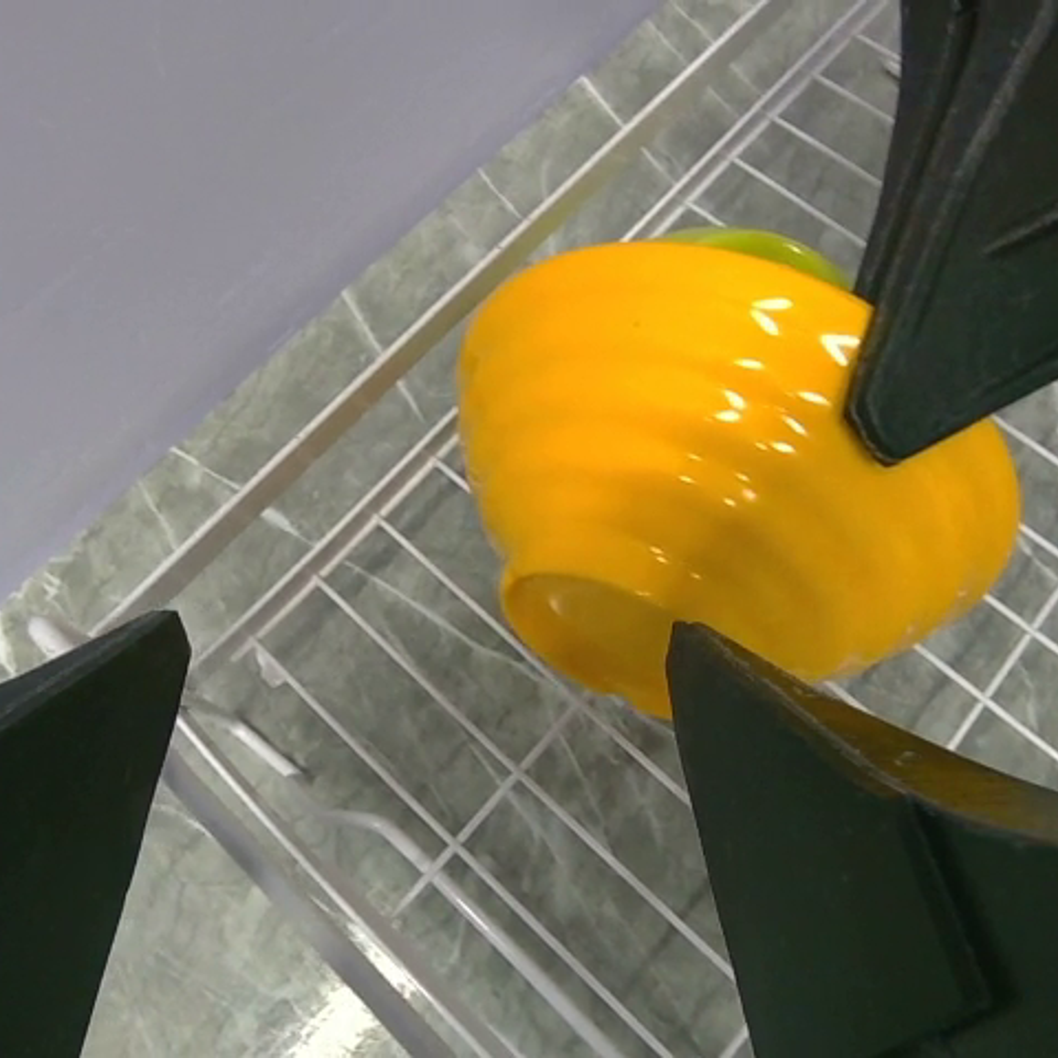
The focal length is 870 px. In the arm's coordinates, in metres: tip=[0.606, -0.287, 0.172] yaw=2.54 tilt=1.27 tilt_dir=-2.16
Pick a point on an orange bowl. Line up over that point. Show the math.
Orange bowl: at (726, 508)
Where the gripper would land: (461, 759)
Gap right in the image ≈ 0.053 m
Gap up in the image ≈ 0.020 m
Image right, in the arm's axes = (cos(yaw), sin(yaw)) = (cos(2.54), sin(2.54)) = (-0.824, 0.566)
Image up, in the arm's axes = (-sin(yaw), cos(yaw)) = (-0.566, -0.824)
Move = gap right × image right + gap up × image up = 0.053 × (-0.824, 0.566) + 0.020 × (-0.566, -0.824) = (-0.055, 0.014) m
Target = tip + move = (0.606, -0.287) + (-0.055, 0.014) = (0.551, -0.273) m
Distance to move = √((-0.055)² + 0.014²) = 0.057 m
Lined up already (within 0.02 m)? 0.057 ≥ 0.02, so no
